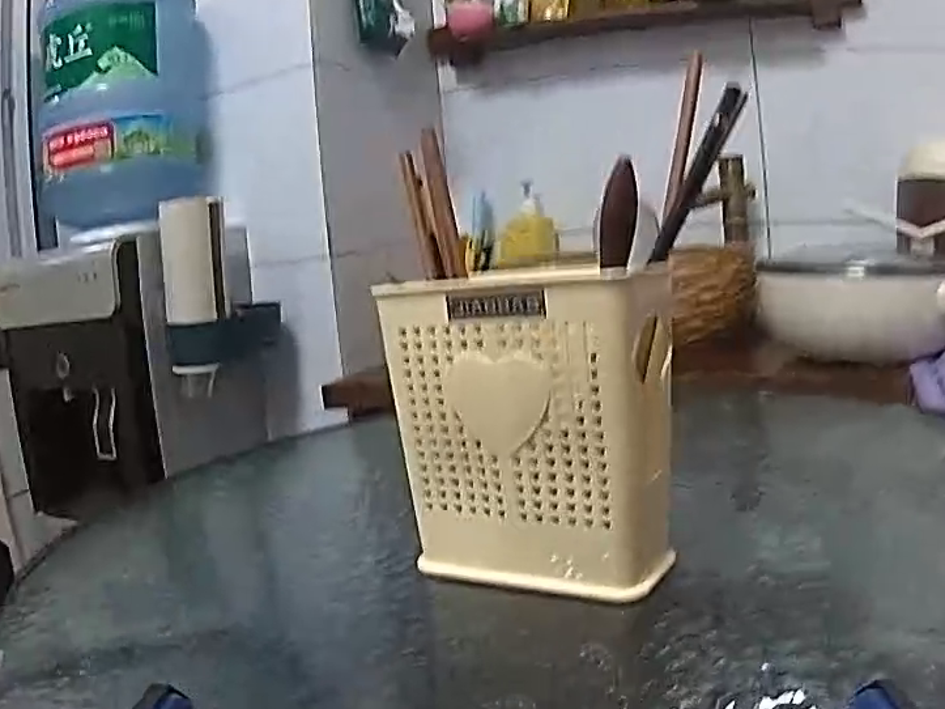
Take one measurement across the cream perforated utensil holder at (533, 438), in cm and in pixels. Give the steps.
Physical span ~ 16.0 cm
Edge pixels: (521, 270), (522, 588)
Apparent span = sqrt((522 - 521)**2 + (588 - 270)**2) = 318 px
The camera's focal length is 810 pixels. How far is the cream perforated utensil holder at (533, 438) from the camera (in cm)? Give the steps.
Depth = focal length * physical span / apparent span = 810 * 16.0 / 318 = 40.8 cm
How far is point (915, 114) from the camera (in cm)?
114.2
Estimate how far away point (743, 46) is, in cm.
121.8
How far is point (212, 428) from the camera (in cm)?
114.2
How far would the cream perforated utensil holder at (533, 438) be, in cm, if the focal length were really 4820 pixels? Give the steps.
Depth = focal length * physical span / apparent span = 4820 * 16.0 / 318 = 242.5 cm
